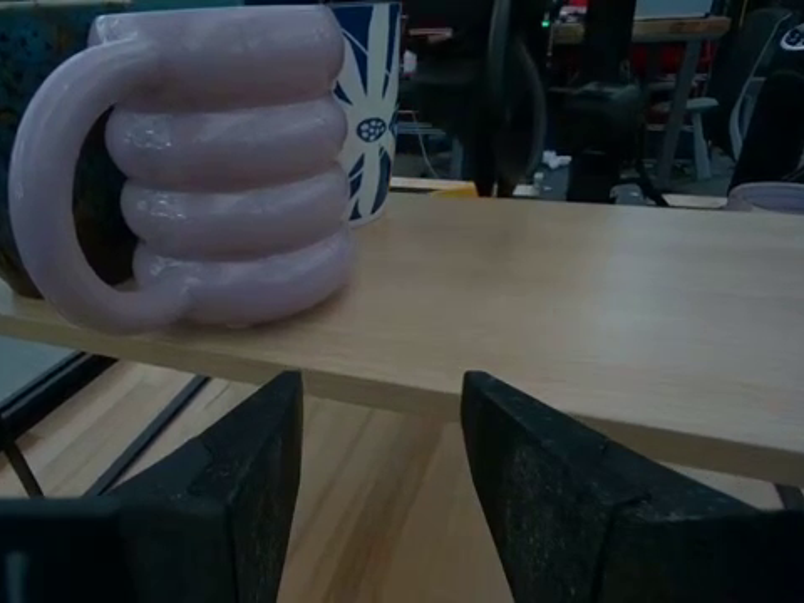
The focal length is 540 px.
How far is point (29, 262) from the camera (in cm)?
13.5
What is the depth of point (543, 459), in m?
0.07
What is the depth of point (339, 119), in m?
0.19
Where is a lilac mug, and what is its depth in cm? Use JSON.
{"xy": [221, 159], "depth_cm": 16.7}
